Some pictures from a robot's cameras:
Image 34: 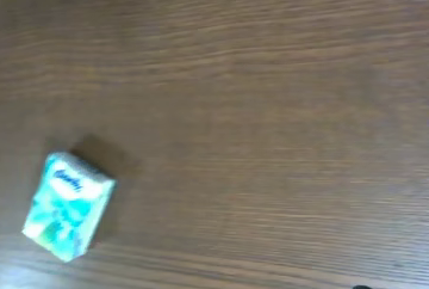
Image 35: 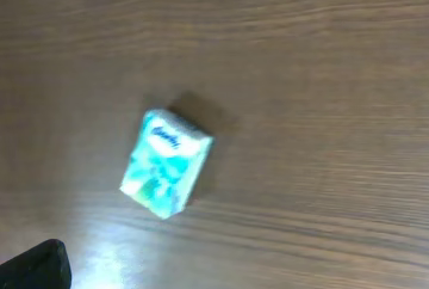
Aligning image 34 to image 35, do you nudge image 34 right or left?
right
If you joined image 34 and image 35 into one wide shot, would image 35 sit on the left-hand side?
yes
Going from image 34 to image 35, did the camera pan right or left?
left
